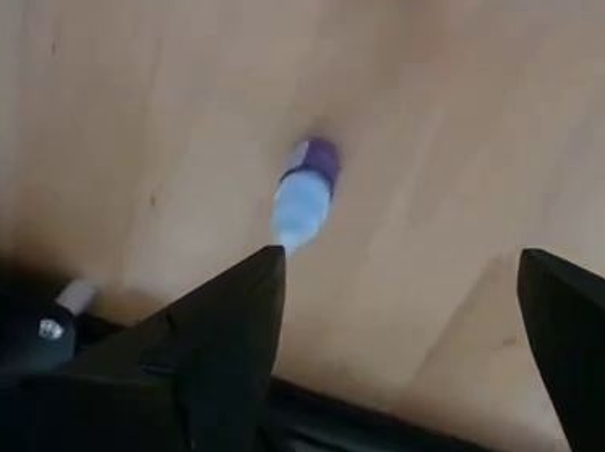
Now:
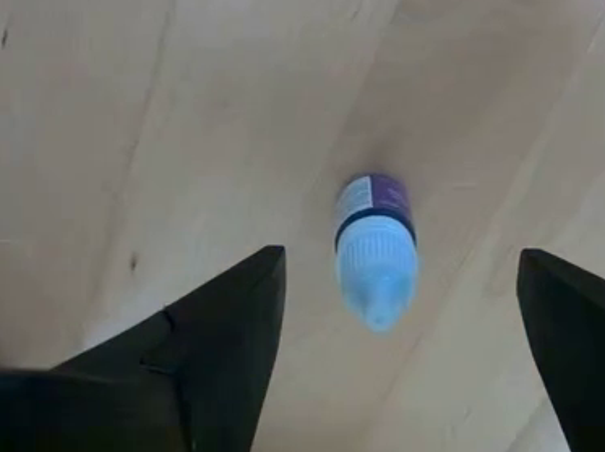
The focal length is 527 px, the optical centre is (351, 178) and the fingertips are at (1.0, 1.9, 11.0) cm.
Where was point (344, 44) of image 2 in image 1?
[286, 48]
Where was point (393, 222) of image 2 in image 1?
[317, 176]
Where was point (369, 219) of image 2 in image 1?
[297, 173]
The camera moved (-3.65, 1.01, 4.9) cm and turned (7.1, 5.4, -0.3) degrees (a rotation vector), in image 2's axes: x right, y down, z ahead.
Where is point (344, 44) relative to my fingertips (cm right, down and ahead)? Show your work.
In image 1: (286, 48)
Lens distortion: small
Corrected for the turn = (286, 48) rotated by (-7.1, -5.4, 0.3) degrees = (237, 114)
Shift in x = 237 - 344 = -107 px
Pixels from centre = 237 - 351 = -114 px
Depth = (focal length × move right - pixels from centre × move ahead) / shift = (527 × (-3.65) - (-114) × 4.9) / (-107) = (-1923.55 - (-558.6)) / (-107) = -1364.95 / (-107) = 12.8 cm
Right of the camera = (x - centre x) × depth / focal length = (344 - 351) × 12.8 / 527 = -0.2 cm
Down from the camera = (y - centre y) × depth / focal length = (44 - 178) × 12.8 / 527 = -3.3 cm
From the fingertips = (right, down, depth) - fingertips = (-0.2, -3.3, 12.8) - (1.0, 1.9, 11.0) = (-1.2, -5.2, 1.8) cm
Between the fingers? no
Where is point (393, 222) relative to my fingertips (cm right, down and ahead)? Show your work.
In image 1: (317, 176)
Lens distortion: small
Corrected for the turn = (317, 176) rotated by (-7.1, -5.4, 0.3) degrees = (266, 242)
Shift in x = 266 - 393 = -127 px
Pixels from centre = 266 - 351 = -85 px
Depth = (focal length × move right - pixels from centre × move ahead) / shift = (527 × (-3.65) - (-85) × 4.9) / (-127) = (-1923.55 - (-416.5)) / (-127) = -1507.05 / (-127) = 11.9 cm
Right of the camera = (x - centre x) × depth / focal length = (393 - 351) × 11.9 / 527 = 0.9 cm
Down from the camera = (y - centre y) × depth / focal length = (222 - 178) × 11.9 / 527 = 1.0 cm
From the fingertips = (right, down, depth) - fingertips = (0.9, 1.0, 11.9) - (1.0, 1.9, 11.0) = (-0.1, -0.9, 0.9) cm
Between the fingers? maybe
